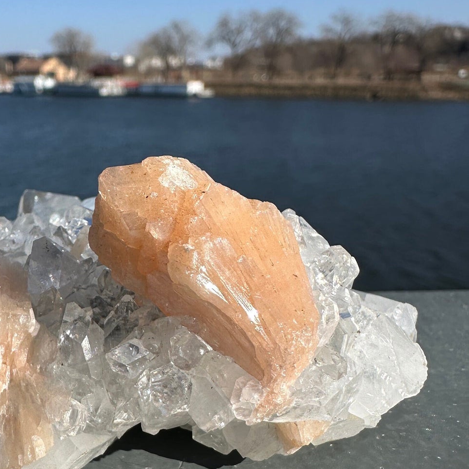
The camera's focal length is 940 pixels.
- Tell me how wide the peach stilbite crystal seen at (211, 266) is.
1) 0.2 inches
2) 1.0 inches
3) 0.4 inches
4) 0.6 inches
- 2) 1.0 inches
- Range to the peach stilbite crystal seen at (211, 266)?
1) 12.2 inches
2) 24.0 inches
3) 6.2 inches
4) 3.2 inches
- 3) 6.2 inches
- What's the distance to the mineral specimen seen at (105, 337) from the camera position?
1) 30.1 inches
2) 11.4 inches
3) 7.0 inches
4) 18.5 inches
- 3) 7.0 inches
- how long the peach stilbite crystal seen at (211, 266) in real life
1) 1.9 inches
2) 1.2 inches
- 1) 1.9 inches
